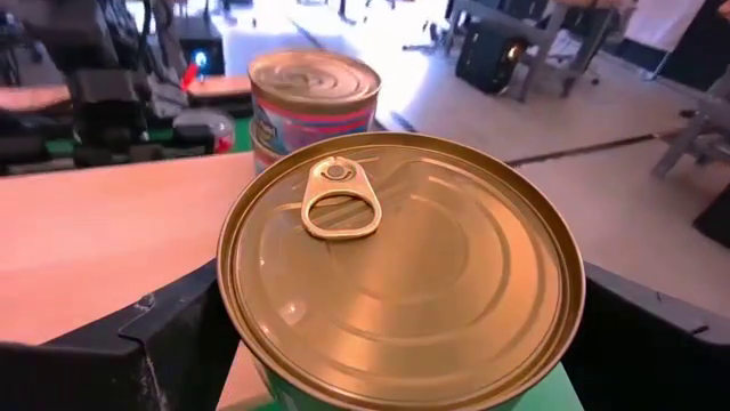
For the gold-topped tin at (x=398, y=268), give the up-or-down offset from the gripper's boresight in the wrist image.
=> up: 1.2 centimetres
